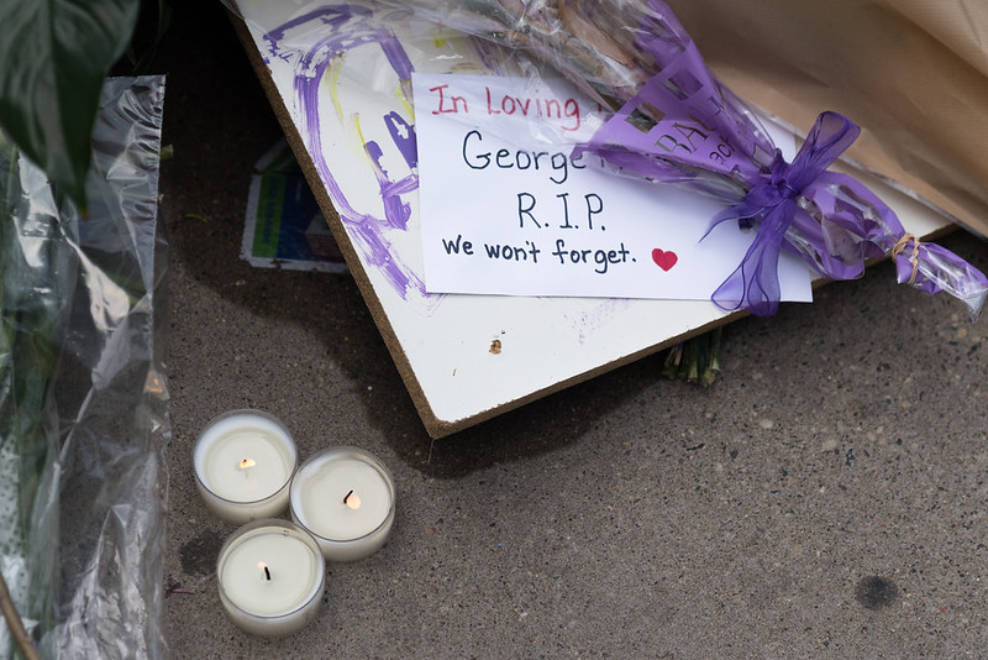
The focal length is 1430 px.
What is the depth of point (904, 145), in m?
0.950
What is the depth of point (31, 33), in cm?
70.9
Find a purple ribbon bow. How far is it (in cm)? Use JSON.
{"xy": [779, 214], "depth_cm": 90.8}
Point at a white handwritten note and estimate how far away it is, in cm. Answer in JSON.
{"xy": [557, 203], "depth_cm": 91.2}
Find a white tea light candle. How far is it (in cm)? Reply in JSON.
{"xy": [245, 465], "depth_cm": 87.8}
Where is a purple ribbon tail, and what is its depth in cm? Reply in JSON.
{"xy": [757, 266], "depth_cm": 90.7}
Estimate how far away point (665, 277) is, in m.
0.914
